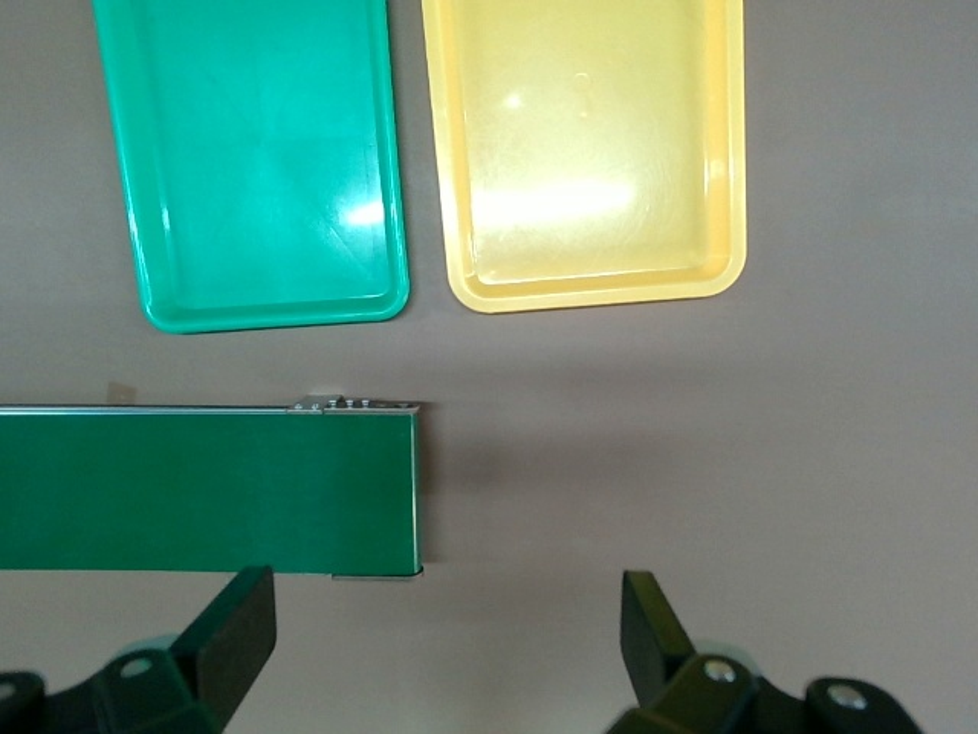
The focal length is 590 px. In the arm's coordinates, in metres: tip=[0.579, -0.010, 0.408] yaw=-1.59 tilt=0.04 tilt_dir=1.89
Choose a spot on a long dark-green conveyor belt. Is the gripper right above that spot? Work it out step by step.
Long dark-green conveyor belt: pixel (208, 485)
Where the gripper would land: (495, 376)
Offset right in the image ~ -0.255 m
Offset up in the image ~ -0.087 m
Image right, in the arm's axes = (cos(yaw), sin(yaw)) = (cos(-1.59), sin(-1.59)) = (-0.019, -1.000)
Image up, in the arm's axes = (-sin(yaw), cos(yaw)) = (1.000, -0.019)
Move = offset right * image right + offset up * image up = -0.255 * (-0.019, -1.000) + (-0.087) * (1.000, -0.019) = (-0.082, 0.257) m
Target = tip + move = (0.579, -0.010) + (-0.082, 0.257) = (0.497, 0.247) m
Distance to move = sqrt((-0.082)**2 + 0.257**2) = 0.270 m
Lined up (within 0.02 m)? 0.270 >= 0.02, so no
